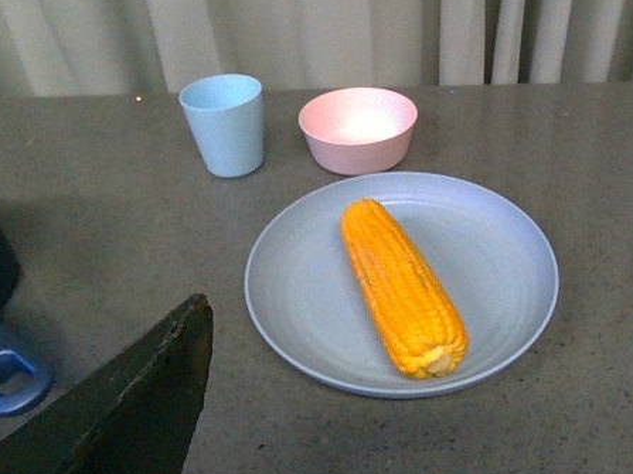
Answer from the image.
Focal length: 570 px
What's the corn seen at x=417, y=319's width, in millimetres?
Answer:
about 49 mm
